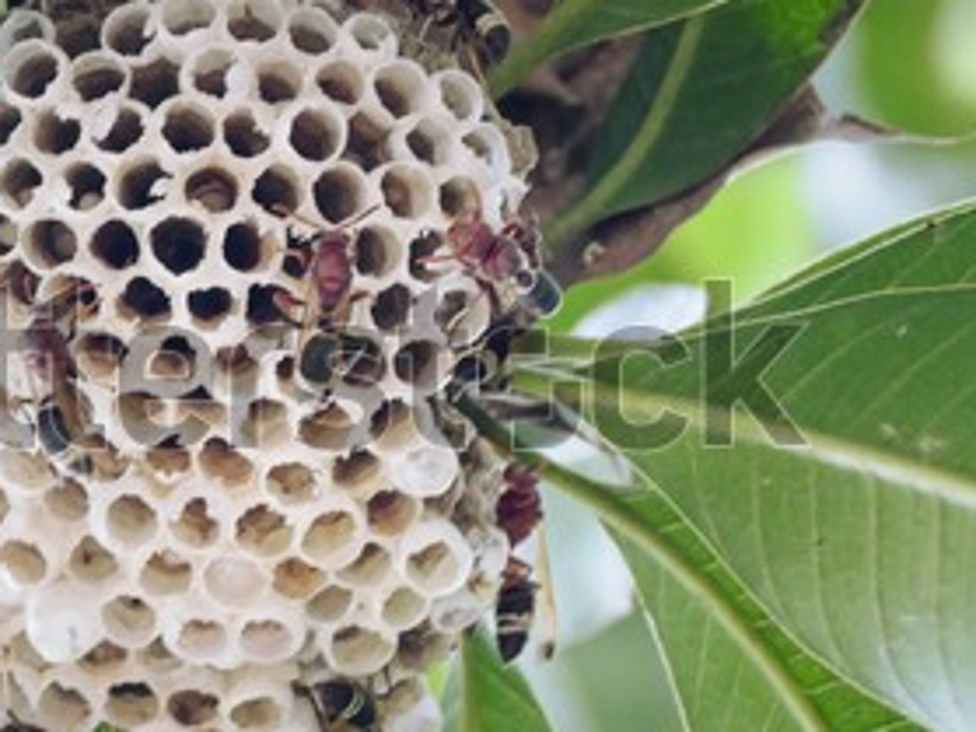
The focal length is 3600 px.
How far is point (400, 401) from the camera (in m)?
0.325
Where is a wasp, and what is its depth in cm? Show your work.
Position in the image: (57, 376)
Endpoints: (57, 295), (61, 464)
Size in the image = √((61 − 57)² + (464 − 295)²) = 169 px
Physical size ≈ 1.5 cm
Distance = focal length × physical size / size in the image = 3600 × 1.5 / 169 = 32.0 cm
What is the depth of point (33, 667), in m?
0.337
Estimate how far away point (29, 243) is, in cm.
32.2
